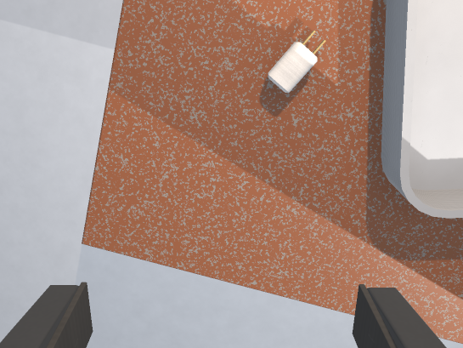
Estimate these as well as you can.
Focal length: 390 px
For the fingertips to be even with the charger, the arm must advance 276 mm.
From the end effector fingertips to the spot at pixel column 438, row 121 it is 354 mm.
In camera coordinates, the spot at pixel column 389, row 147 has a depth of 367 mm.
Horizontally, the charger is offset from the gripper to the right.
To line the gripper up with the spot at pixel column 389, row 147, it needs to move 155 mm to the right.
